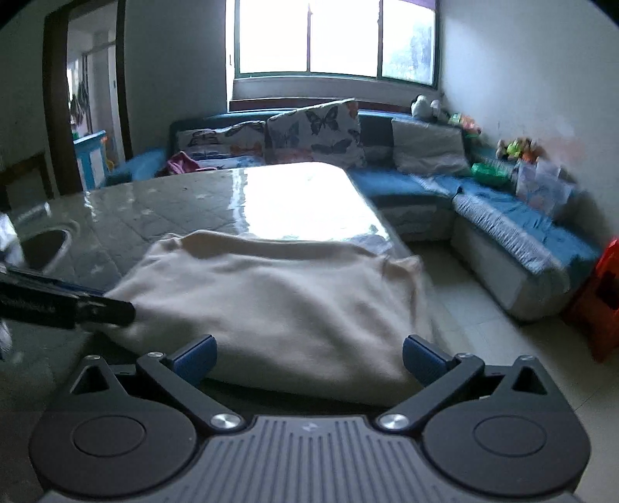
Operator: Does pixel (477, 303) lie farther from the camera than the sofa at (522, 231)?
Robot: Yep
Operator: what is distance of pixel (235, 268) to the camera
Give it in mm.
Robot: 237 millimetres
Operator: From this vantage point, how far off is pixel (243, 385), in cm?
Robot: 16.5 centimetres
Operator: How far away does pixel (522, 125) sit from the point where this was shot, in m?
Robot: 1.502 metres
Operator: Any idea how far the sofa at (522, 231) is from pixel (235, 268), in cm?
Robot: 135.5 centimetres
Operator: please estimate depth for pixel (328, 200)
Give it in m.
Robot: 0.444 metres
